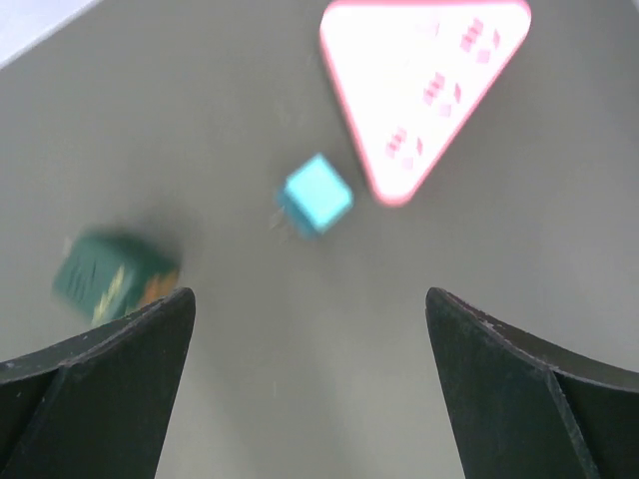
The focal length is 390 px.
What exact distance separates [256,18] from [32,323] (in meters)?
0.329

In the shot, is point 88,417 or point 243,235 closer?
point 88,417

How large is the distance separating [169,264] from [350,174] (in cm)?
16.2

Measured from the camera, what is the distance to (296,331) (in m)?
0.299

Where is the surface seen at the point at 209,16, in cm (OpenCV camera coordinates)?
(-9.2, -18.8, 32.3)

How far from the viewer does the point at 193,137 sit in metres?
0.322

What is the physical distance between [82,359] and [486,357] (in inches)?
3.64

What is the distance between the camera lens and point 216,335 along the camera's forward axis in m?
0.312

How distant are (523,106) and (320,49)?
0.510 feet

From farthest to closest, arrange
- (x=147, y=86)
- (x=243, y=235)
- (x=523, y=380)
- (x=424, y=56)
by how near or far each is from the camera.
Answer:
(x=147, y=86), (x=243, y=235), (x=424, y=56), (x=523, y=380)

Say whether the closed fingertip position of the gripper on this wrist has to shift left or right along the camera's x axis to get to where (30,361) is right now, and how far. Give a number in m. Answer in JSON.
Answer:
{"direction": "left", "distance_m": 0.056}

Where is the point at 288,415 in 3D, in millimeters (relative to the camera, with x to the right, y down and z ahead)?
(-24, 132, 298)

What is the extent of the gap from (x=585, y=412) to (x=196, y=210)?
0.299m

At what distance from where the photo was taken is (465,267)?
27.7 centimetres

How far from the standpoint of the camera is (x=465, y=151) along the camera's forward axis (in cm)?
27.9

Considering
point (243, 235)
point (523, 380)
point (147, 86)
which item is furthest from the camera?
point (147, 86)

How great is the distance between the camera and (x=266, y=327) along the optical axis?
0.304 meters

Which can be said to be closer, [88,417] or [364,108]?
[88,417]

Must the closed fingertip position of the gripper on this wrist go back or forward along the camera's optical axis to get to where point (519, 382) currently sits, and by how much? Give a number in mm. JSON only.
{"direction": "back", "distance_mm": 68}

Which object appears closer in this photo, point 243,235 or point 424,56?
point 424,56

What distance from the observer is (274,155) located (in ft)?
1.009

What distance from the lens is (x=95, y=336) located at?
0.311ft

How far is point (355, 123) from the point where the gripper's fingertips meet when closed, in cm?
15.0

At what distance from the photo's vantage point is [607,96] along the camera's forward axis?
0.862 ft

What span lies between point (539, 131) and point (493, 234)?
0.256 ft

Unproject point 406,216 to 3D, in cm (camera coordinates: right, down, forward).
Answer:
(6.4, -1.9, 28.6)

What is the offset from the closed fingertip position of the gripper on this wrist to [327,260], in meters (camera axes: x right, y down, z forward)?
(0.010, -0.006, 0.147)
